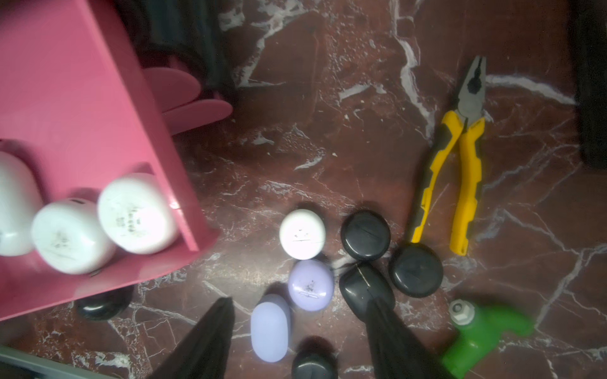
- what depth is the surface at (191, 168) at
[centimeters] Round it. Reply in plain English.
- Measured from the camera, the surface at (191, 168) is 26 cm away.
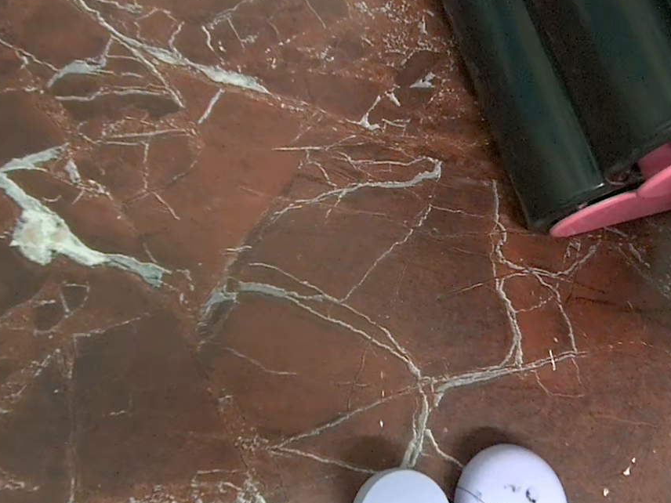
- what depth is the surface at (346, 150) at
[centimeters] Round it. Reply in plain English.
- Measured from the camera, the surface at (346, 150) is 27 cm away.
